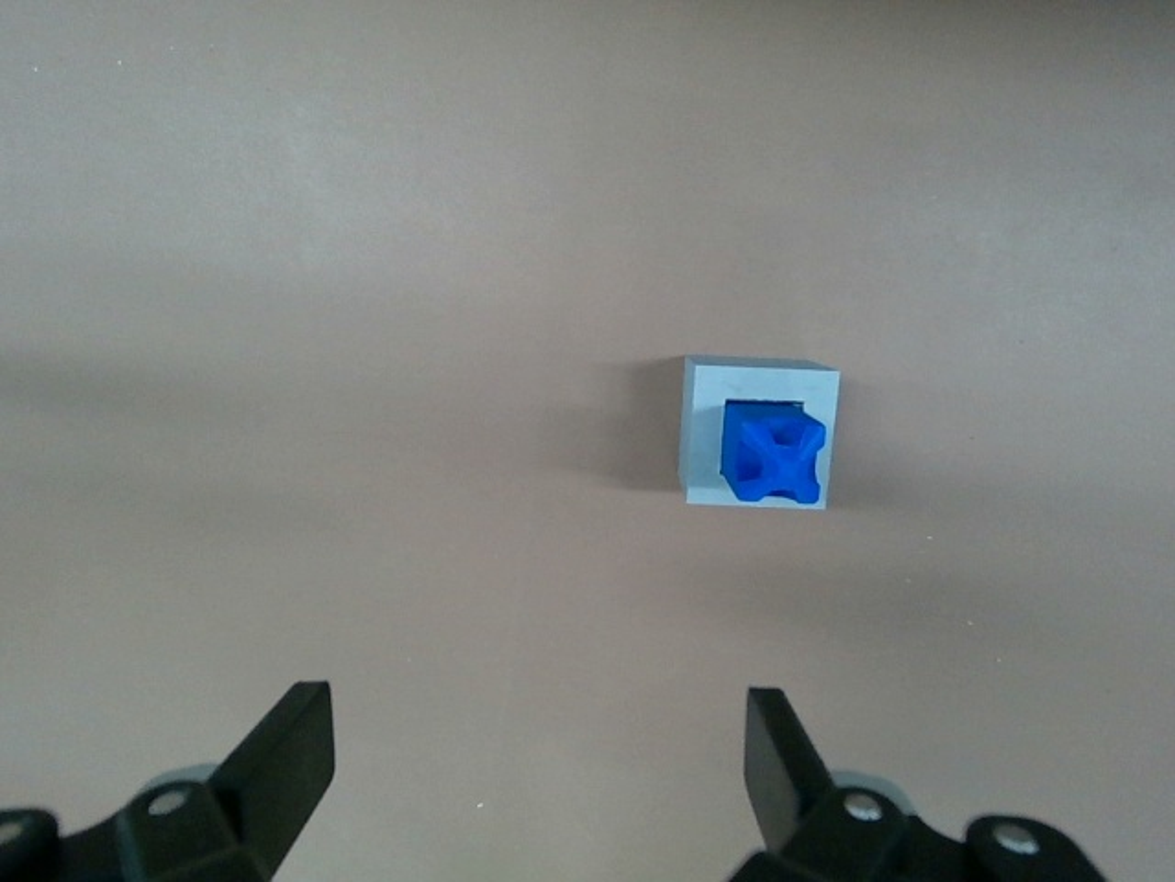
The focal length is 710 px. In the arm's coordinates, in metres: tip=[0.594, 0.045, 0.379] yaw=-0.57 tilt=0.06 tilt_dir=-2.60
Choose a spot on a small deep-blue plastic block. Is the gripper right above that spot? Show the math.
Small deep-blue plastic block: at (773, 441)
Going straight down, the gripper lands at: (599, 418)
Gap right in the picture ≈ 0.105 m
Gap up in the picture ≈ 0.003 m
Picture right, in the arm's axes = (cos(yaw), sin(yaw)) = (cos(-0.57), sin(-0.57)) = (0.842, -0.540)
Picture up, in the arm's axes = (-sin(yaw), cos(yaw)) = (0.540, 0.842)
Move = gap right × picture right + gap up × picture up = 0.105 × (0.842, -0.540) + 0.003 × (0.540, 0.842) = (0.090, -0.054) m
New position = tip + move = (0.594, 0.045) + (0.090, -0.054) = (0.684, -0.009) m
Length of the move = √(0.090² + (-0.054)²) = 0.105 m
Lined up (within 0.02 m)? 0.105 ≥ 0.02, so no
